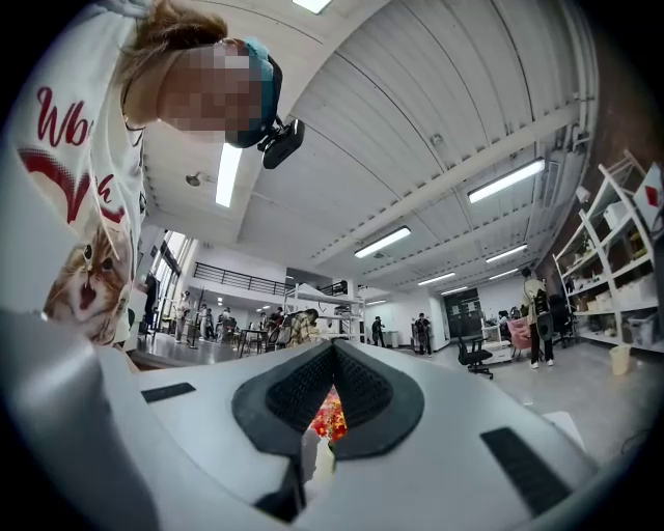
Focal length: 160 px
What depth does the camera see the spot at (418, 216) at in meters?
2.63
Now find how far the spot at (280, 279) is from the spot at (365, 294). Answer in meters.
2.95
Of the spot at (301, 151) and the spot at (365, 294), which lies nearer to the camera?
spot at (301, 151)
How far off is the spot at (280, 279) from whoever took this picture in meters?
5.18
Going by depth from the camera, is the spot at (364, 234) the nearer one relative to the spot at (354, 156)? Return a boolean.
False
